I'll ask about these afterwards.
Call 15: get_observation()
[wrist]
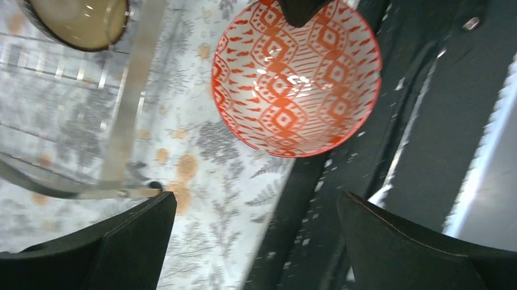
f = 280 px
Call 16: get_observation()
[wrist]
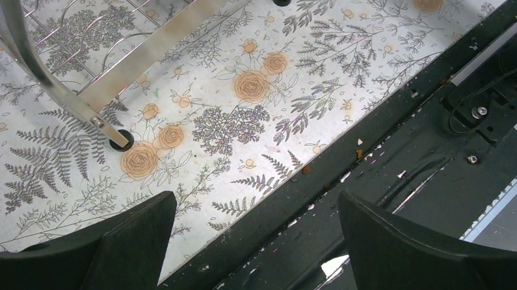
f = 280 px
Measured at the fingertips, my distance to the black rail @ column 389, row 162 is 20.0 centimeters.
